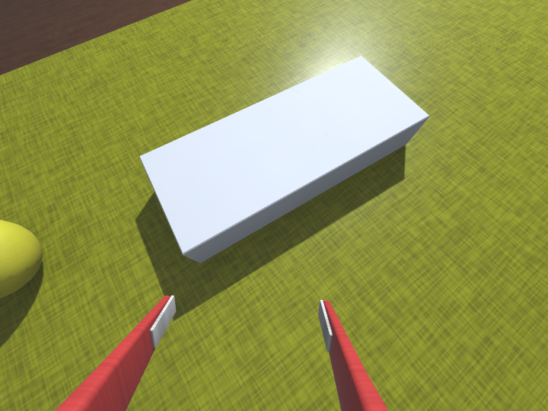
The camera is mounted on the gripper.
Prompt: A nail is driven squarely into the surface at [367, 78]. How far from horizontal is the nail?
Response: approx. 90°

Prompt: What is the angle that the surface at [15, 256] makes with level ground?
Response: approx. 78°

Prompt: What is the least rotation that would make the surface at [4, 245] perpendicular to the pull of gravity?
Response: approx. 64°

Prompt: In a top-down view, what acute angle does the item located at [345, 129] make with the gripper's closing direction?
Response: approx. 33°

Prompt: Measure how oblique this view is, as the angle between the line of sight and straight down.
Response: approx. 22°

